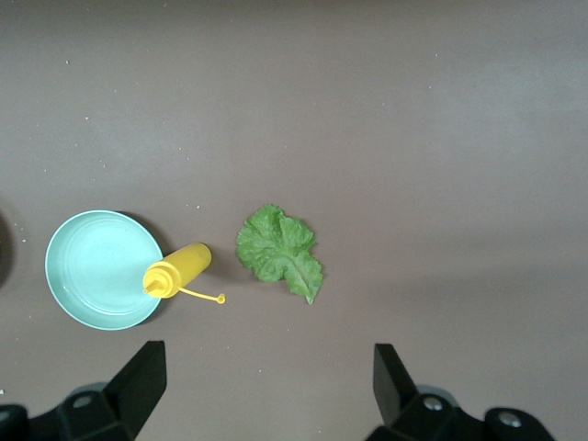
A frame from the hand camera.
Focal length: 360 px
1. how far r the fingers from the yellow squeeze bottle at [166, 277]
303mm
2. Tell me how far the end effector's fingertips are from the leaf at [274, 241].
395mm
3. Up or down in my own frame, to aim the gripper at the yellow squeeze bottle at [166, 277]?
down
